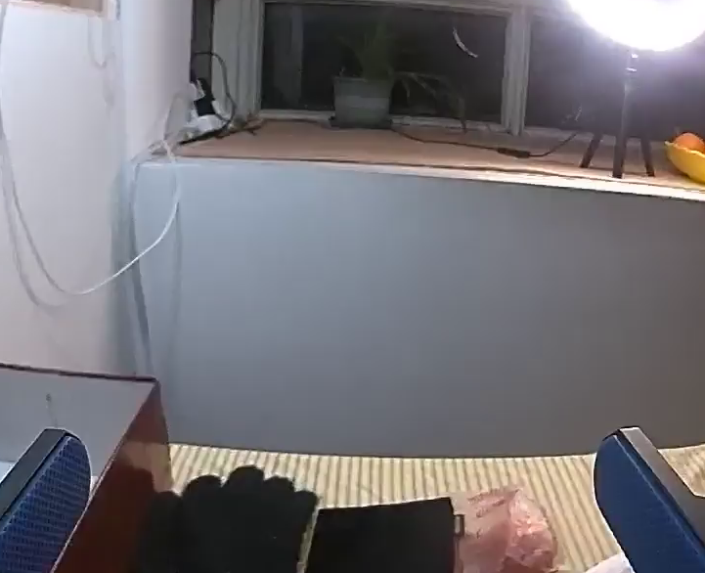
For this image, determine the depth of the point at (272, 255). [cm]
~76.6 cm
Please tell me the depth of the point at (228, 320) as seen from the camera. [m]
~0.797 m
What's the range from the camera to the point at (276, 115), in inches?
~54.5 in
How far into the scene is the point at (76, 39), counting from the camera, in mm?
~558 mm
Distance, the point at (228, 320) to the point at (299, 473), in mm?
~372 mm
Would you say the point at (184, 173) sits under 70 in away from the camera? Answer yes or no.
yes
